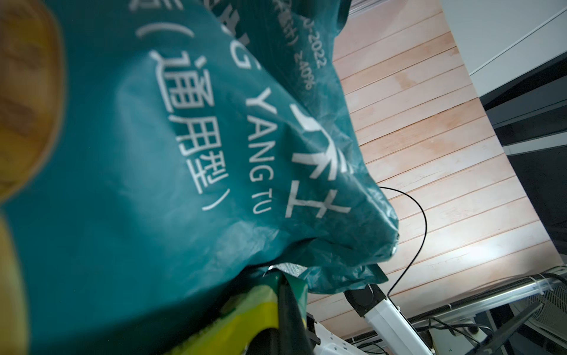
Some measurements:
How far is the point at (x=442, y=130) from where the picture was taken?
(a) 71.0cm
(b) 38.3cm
(a) 71.0cm
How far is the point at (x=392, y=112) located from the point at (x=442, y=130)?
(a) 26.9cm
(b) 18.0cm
(b) 18.0cm
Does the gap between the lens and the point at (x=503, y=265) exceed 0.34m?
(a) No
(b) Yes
(b) Yes
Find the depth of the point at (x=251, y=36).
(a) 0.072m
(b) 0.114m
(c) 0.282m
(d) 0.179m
(a) 0.072m
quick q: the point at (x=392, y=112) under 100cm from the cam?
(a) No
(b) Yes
(b) Yes
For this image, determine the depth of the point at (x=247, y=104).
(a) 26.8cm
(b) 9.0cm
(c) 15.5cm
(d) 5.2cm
(d) 5.2cm
